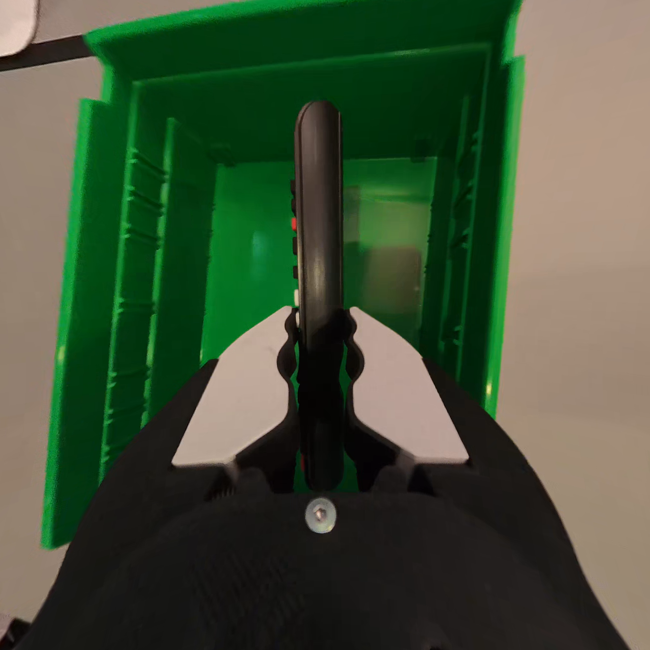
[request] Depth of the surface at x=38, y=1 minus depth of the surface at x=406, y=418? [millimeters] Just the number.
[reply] 211
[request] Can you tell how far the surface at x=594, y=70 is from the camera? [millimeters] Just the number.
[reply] 187
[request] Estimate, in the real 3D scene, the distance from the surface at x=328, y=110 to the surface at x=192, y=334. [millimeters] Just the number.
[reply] 188
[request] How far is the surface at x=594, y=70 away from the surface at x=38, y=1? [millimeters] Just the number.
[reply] 519
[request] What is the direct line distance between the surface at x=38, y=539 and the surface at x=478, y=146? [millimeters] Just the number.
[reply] 501
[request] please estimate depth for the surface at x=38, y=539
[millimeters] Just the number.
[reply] 280
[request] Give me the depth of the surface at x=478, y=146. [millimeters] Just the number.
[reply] 130
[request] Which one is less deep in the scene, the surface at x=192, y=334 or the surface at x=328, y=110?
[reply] surface at x=328, y=110
